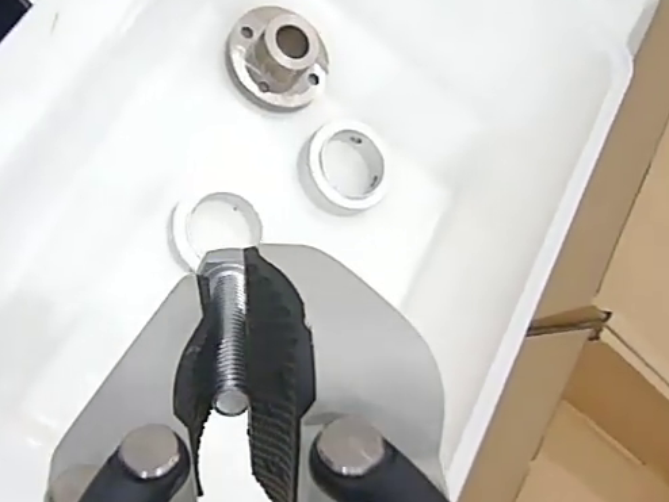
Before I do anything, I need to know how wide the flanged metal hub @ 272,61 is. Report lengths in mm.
54 mm.
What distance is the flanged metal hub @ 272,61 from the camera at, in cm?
31.8 cm.
